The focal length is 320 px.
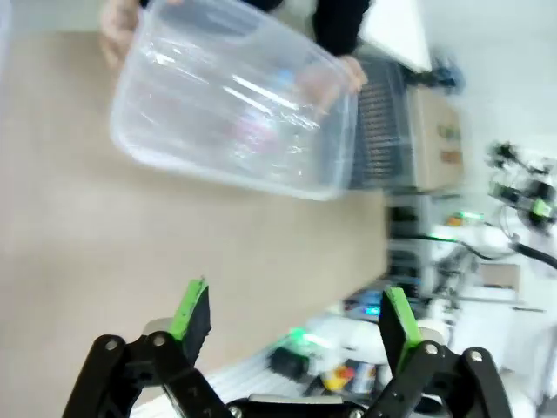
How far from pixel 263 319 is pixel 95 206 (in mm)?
385

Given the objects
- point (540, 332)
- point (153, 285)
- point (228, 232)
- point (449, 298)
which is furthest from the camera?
point (540, 332)

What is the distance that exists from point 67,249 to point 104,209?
0.08 m

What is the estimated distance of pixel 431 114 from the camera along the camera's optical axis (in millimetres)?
1751

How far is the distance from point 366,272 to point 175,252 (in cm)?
59.1

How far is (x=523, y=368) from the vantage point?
204.4cm

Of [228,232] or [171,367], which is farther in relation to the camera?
[228,232]

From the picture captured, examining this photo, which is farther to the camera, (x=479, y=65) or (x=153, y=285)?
(x=479, y=65)

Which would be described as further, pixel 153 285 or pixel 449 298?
pixel 449 298

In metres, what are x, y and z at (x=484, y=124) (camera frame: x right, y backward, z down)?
(1.974, -2.492, -0.848)

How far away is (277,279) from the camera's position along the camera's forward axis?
2.087 feet

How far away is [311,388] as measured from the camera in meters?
0.92

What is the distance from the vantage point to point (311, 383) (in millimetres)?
922

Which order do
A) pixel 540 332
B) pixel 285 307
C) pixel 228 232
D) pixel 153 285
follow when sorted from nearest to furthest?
pixel 153 285 → pixel 228 232 → pixel 285 307 → pixel 540 332

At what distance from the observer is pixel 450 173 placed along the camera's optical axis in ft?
6.64

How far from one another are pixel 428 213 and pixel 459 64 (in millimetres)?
1814

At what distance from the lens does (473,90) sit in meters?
2.48

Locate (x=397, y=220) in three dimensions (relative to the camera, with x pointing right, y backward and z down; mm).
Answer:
(768, -1941, 47)

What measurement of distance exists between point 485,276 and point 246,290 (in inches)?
87.59

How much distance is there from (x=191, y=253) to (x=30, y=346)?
30.0 centimetres

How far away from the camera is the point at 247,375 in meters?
0.76

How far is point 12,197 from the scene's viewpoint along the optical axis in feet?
1.01

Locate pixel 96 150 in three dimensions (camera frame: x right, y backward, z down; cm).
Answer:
(-25.8, -39.0, -8.9)
